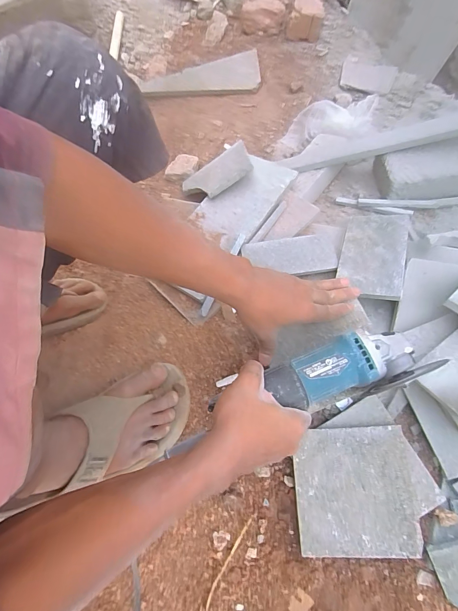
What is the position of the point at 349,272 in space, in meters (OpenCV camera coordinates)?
(0.188, -0.052, 0.522)

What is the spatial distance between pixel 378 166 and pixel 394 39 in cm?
115.8

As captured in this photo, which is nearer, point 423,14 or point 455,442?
point 455,442

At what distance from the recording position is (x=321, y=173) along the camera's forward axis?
63.9 centimetres

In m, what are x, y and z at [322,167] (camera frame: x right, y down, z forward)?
(0.178, -0.261, 0.635)

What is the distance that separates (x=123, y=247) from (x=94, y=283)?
0.390 metres

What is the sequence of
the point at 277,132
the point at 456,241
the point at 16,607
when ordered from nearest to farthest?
the point at 16,607, the point at 456,241, the point at 277,132

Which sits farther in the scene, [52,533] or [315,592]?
[315,592]

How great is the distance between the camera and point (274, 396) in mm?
362

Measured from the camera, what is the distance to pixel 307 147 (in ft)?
2.234

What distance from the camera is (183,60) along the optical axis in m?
0.841

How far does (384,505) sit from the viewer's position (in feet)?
1.406

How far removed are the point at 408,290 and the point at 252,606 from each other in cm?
47.3

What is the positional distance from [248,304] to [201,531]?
31.4cm

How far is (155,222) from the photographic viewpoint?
0.305m

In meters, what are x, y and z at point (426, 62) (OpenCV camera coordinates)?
(0.786, -0.962, 1.324)

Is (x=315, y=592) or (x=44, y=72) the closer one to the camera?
(x=44, y=72)

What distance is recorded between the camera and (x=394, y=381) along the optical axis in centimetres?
39.8

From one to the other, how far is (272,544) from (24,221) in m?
0.476

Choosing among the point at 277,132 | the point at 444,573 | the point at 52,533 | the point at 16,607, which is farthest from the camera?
the point at 277,132

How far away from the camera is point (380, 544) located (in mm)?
415

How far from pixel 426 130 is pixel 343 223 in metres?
0.201

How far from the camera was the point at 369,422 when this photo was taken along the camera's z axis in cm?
46.5
